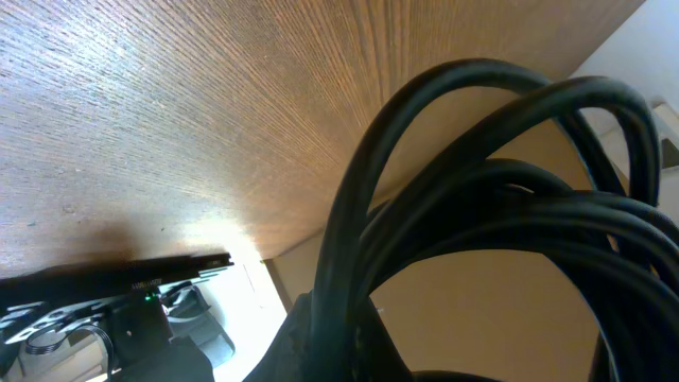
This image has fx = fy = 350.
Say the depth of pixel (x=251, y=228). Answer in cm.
Somewhere near 49.8 centimeters.

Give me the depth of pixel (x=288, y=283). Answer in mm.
Depth: 918 millimeters.

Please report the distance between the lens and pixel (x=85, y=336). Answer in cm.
Pixel (x=85, y=336) sits about 34.8 centimeters away.

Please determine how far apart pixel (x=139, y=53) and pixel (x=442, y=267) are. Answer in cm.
I'd say 81.8 centimeters.

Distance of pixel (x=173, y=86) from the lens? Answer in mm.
Roughly 170 millimeters.

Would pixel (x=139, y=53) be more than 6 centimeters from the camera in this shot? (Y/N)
Y

